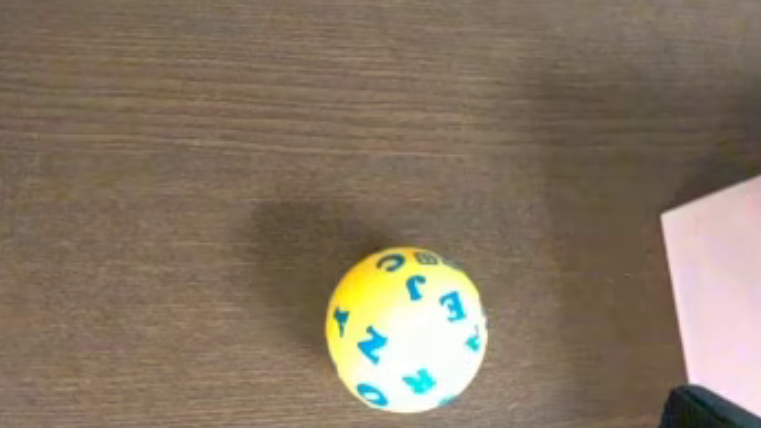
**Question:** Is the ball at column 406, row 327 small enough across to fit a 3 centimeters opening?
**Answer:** No

